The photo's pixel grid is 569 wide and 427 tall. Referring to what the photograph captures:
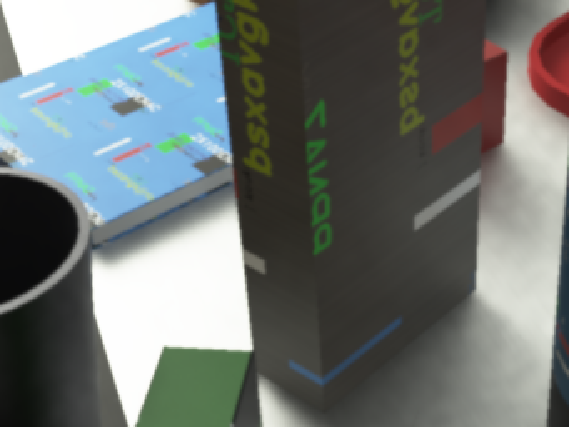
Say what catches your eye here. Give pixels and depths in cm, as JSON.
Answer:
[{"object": "box", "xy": [352, 100], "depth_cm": 40.5}]

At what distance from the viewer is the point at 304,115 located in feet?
1.281

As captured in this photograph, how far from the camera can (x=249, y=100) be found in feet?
1.333

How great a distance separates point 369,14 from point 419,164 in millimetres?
71

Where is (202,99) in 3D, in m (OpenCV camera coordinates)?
(-0.038, -0.054, 0.624)

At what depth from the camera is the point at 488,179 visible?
1.888ft

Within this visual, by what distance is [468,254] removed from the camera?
49.7 centimetres

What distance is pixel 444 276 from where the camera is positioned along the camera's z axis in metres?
0.490

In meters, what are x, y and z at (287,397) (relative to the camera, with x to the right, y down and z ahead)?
(0.001, 0.067, 0.471)

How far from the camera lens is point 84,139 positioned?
601 millimetres

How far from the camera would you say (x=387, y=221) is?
446 mm

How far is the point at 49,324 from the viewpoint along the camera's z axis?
369mm
